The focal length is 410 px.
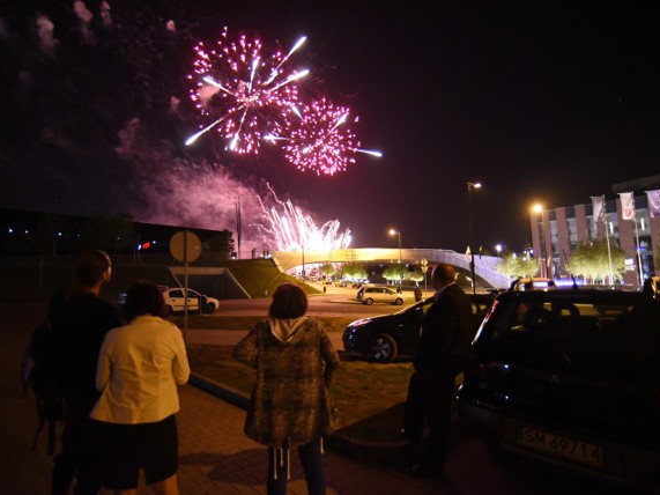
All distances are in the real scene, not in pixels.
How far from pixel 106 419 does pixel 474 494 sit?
9.31 feet

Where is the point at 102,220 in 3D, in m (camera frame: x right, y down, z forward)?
(-32.37, -3.82, 58.59)

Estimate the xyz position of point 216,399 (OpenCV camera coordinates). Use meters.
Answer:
(-1.69, 2.27, 6.16)

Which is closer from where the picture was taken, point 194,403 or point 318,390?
point 318,390

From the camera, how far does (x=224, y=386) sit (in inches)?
251

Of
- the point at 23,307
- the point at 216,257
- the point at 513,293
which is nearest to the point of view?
the point at 513,293

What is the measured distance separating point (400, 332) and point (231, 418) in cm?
429

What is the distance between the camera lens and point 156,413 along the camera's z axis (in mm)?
2506

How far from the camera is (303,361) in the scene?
2584 millimetres

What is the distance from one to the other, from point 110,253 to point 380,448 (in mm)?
63494

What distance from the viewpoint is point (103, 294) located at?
1337 inches

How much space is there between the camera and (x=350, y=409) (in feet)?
17.2

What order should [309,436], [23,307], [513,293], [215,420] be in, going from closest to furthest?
1. [309,436]
2. [513,293]
3. [215,420]
4. [23,307]

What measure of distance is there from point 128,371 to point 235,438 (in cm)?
251

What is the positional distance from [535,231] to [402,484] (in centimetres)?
6931

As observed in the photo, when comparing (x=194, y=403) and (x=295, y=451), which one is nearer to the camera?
(x=295, y=451)

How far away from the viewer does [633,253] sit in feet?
170

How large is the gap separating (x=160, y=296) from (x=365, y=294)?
2901 cm

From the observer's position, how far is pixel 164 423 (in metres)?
2.56

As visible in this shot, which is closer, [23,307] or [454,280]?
[454,280]

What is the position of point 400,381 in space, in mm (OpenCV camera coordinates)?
(1154, 2196, 6767)

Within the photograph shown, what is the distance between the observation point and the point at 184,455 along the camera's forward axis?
412 cm

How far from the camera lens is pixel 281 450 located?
2.59 meters
